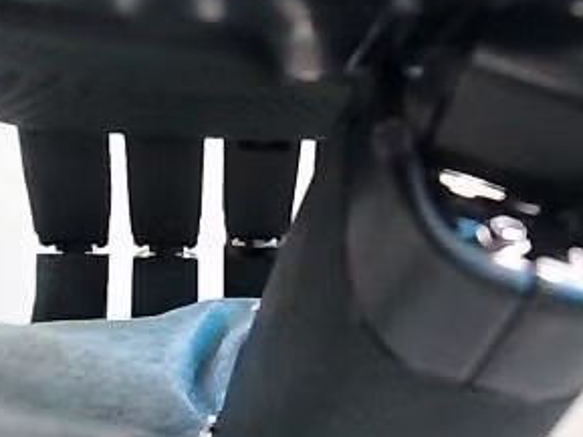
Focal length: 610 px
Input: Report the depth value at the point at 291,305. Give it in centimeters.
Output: Roughly 6.7 centimeters.
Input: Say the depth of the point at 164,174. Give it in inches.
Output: Roughly 5.1 inches.
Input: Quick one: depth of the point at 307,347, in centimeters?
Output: Roughly 6.5 centimeters.
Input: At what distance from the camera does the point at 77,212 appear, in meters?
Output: Roughly 0.125 meters.
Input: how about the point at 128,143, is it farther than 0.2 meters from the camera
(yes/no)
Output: No.
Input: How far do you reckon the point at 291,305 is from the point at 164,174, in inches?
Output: Roughly 2.8 inches.
